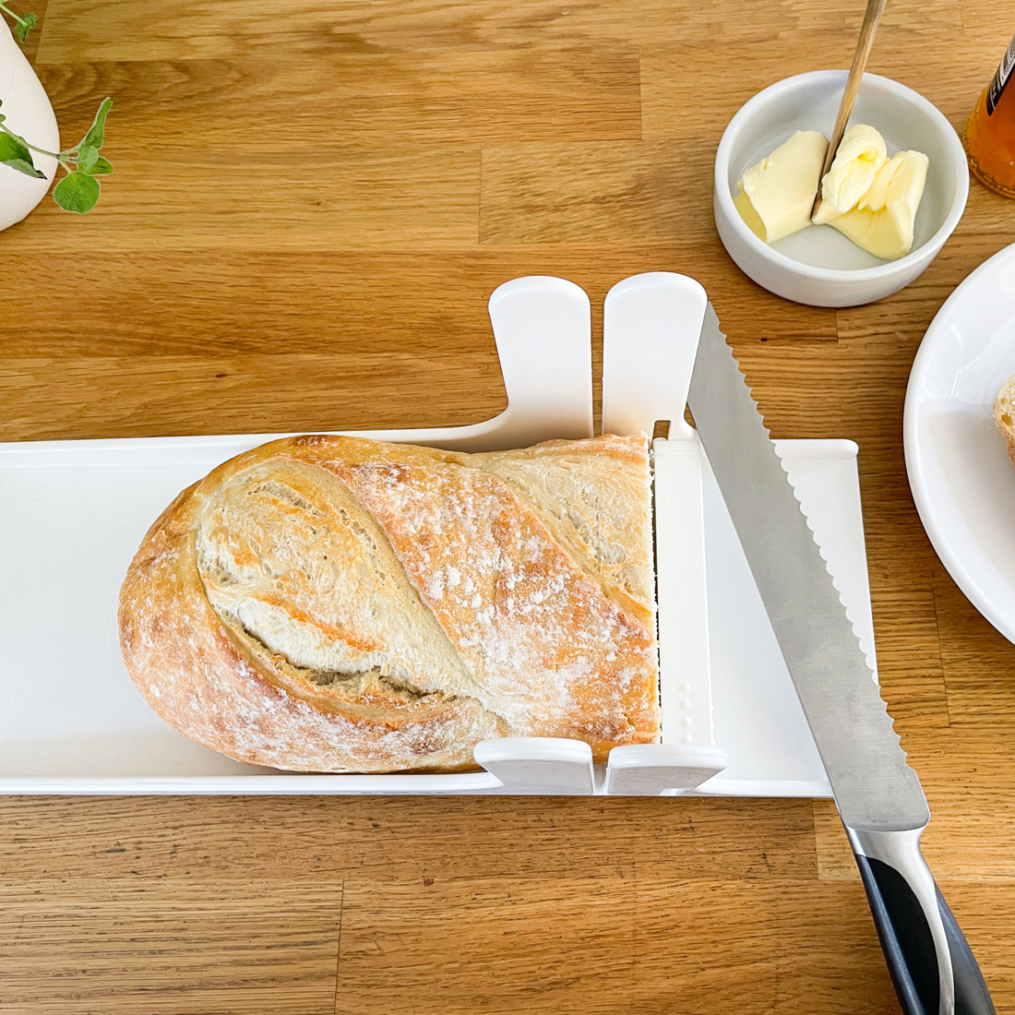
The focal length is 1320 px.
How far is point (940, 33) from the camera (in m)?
0.594
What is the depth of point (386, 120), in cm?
60.9
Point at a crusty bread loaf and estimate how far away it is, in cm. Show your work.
Position in the image: (400, 602)
Opposite edges: (120, 622), (651, 586)
Span in the image = sqrt((651 - 120)^2 + (622 - 586)^2) = 532 px
Physical span: about 18.0 cm
Distance = focal length * physical span / span in the image = 1320 * 18.0 / 532 = 44.7 cm
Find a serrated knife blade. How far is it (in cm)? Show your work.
Position in the image: (802, 602)
Opposite edges: (709, 310), (895, 829)
Span in the image = sqrt((895 - 709)^2 + (829 - 310)^2) = 551 px
Physical span: about 19.5 cm
Distance = focal length * physical span / span in the image = 1320 * 19.5 / 551 = 46.7 cm
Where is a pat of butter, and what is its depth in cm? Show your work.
Position in the image: (884, 208)
Opposite edges: (854, 243), (926, 158)
Span in the image = sqrt((926 - 854)^2 + (243 - 158)^2) = 111 px
Physical span: about 4.5 cm
Distance = focal length * physical span / span in the image = 1320 * 4.5 / 111 = 53.5 cm
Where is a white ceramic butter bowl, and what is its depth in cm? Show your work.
Position in the image: (826, 246)
Opposite edges: (731, 256), (946, 119)
Span in the image = sqrt((946 - 731)^2 + (256 - 119)^2) = 255 px
Physical span: about 10.5 cm
Distance = focal length * physical span / span in the image = 1320 * 10.5 / 255 = 54.4 cm
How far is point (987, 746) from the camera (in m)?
0.488
